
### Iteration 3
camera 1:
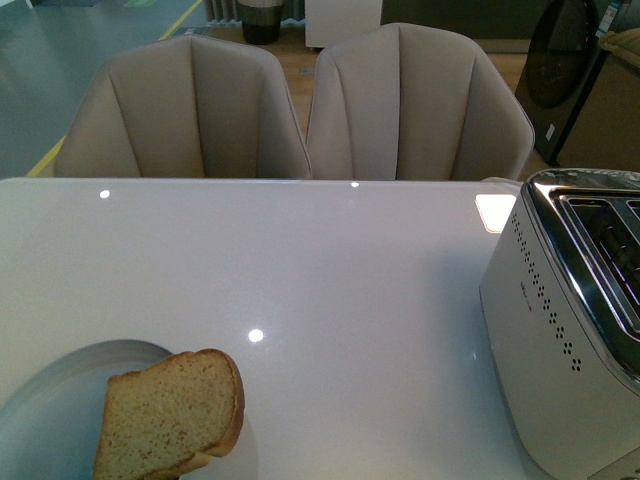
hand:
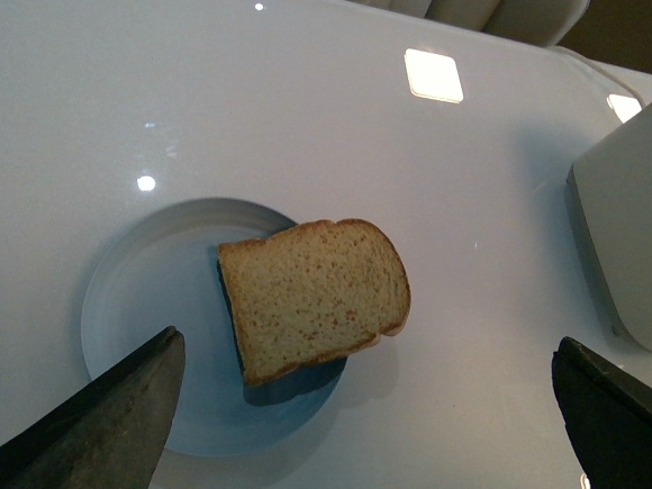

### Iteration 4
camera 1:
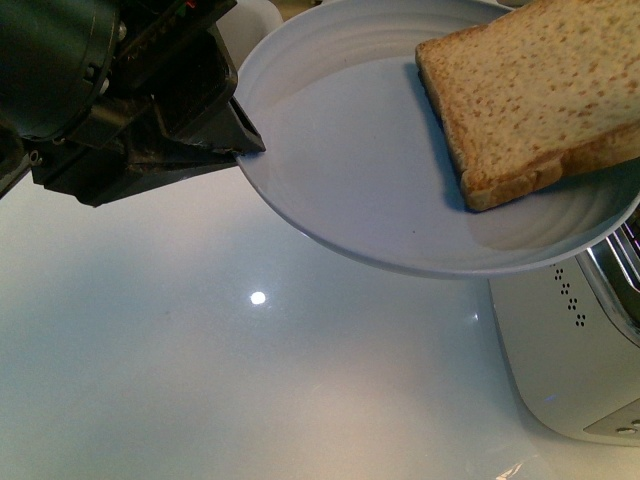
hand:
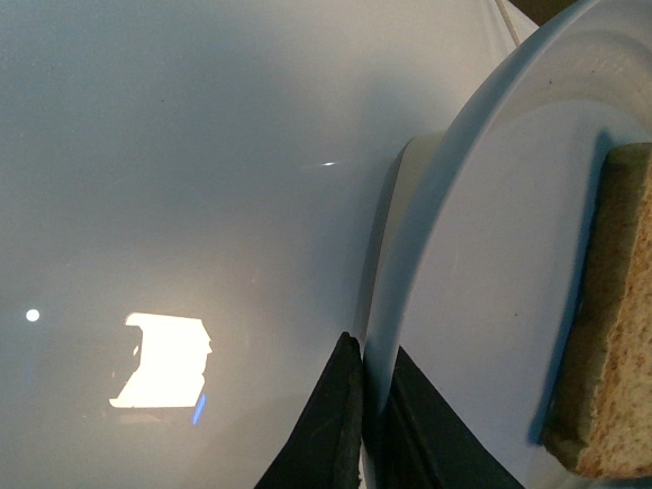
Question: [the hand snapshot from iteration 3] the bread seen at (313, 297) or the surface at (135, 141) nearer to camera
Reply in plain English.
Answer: When the bread seen at (313, 297) and the surface at (135, 141) are compared by distance to the camera, the closer is the bread seen at (313, 297).

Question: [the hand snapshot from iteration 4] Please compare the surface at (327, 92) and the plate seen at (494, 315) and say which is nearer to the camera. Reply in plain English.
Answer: Between the surface at (327, 92) and the plate seen at (494, 315), the one closer to the camera is the plate seen at (494, 315).

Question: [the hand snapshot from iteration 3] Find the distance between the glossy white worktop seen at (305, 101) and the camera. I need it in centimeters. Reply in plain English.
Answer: Judging by eye, the glossy white worktop seen at (305, 101) is 49.1 centimeters from the camera.

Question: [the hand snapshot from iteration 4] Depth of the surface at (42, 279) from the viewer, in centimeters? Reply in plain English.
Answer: The depth of the surface at (42, 279) is 29.4 centimeters.

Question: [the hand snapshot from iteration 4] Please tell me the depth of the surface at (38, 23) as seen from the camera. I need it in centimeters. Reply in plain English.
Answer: The surface at (38, 23) sits 29.2 centimeters from the camera.

